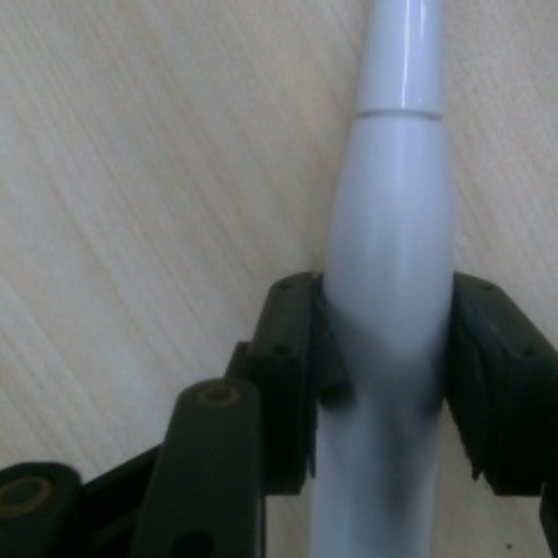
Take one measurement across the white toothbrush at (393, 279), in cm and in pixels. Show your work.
Physical span: about 2.1 cm
Endpoints: (324, 276), (451, 283)
Apparent span = sqrt((451 - 324)^2 + (283 - 276)^2) = 127 px
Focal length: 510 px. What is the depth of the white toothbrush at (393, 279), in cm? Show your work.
Depth = focal length * physical span / apparent span = 510 * 2.1 / 127 = 8.4 cm
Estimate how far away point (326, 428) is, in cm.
8.8
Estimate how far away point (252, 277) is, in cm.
11.2
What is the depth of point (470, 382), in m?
0.080
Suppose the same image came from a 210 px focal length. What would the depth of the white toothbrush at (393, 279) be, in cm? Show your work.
Depth = focal length * physical span / apparent span = 210 * 2.1 / 127 = 3.5 cm
